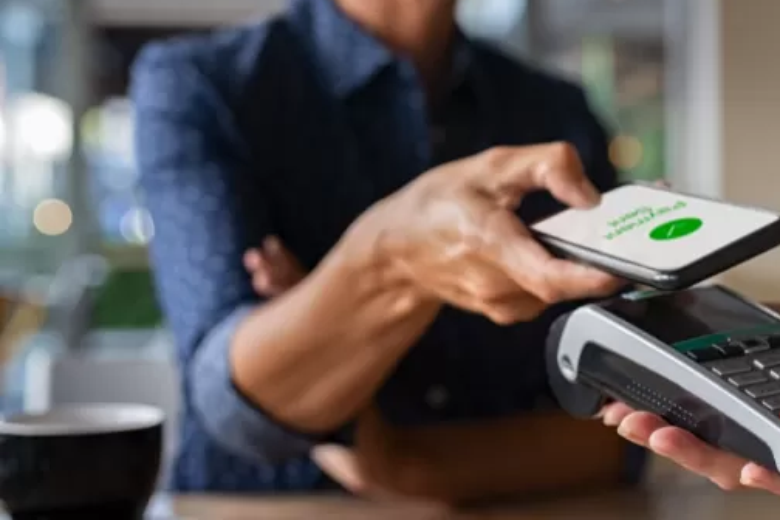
[request] Is the smartphone at [664, 236] nearer to the camera than the blue denim shirt at [307, 186], or the other way round?
[reply] smartphone
[request] I want to know how far the smartphone at [664, 236] is from the blue denim shirt at [307, 186]. Report lengths in mm.
[reply] 636
[request] distance from camera to the payment terminal at [729, 378], in mm?
[reply] 866
